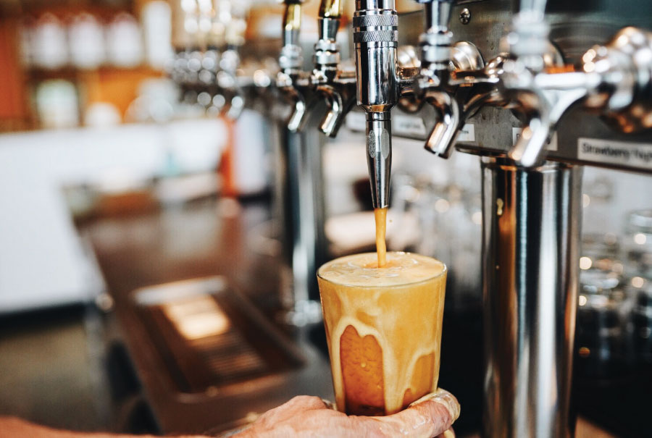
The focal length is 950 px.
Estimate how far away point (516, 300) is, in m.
0.64
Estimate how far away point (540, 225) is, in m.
0.63
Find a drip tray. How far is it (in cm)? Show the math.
Pixel: (211, 334)
Opposite edges: (133, 298), (300, 366)
Span in the image = sqrt((300 - 133)^2 + (366 - 298)^2) = 180 px
True span: about 19.0 cm
Depth = focal length * true span / span in the image = 950 * 19.0 / 180 = 100.3 cm
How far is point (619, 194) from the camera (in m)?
1.03
